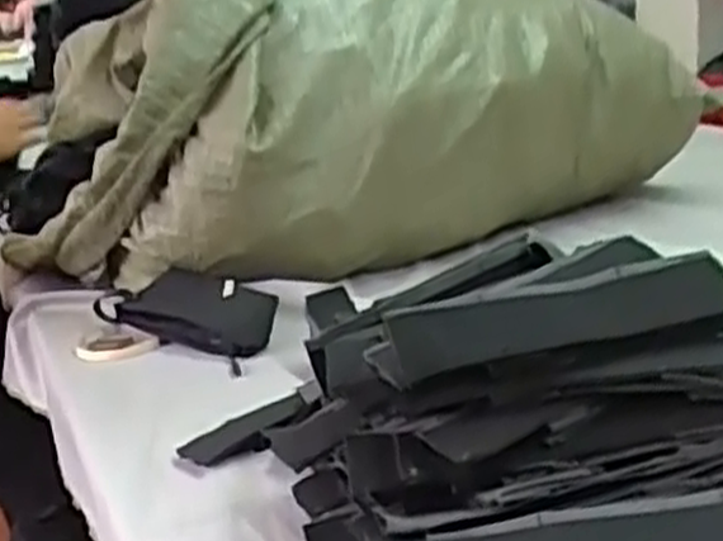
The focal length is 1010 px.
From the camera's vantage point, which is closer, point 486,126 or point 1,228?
point 486,126

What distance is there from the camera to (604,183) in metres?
1.393

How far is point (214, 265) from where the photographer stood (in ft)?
3.599

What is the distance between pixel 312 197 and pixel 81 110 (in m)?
0.915

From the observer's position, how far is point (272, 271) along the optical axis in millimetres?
1149

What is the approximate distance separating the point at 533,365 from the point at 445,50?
828 mm

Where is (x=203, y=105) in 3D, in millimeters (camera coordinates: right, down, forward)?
(-194, -202, 1238)

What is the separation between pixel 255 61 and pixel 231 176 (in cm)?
18.0

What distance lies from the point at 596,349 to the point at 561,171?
33.73 inches

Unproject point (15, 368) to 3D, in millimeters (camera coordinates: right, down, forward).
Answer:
(-420, 119, 1212)

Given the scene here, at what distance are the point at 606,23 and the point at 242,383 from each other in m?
0.747

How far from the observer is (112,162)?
44.96 inches

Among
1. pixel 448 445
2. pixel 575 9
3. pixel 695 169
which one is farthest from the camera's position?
pixel 695 169

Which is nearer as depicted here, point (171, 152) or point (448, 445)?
point (448, 445)

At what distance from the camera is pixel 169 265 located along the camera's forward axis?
3.719 feet

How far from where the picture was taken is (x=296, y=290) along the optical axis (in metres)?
1.089

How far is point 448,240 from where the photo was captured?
4.277 ft

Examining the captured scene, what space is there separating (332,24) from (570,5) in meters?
0.325

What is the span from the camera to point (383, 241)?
4.010 ft

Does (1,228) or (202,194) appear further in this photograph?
(1,228)

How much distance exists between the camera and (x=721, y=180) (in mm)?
1562

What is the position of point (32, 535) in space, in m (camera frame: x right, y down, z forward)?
(-0.419, 0.338, 1.270)

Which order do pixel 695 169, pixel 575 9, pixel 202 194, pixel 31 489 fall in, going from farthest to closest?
1. pixel 695 169
2. pixel 575 9
3. pixel 31 489
4. pixel 202 194
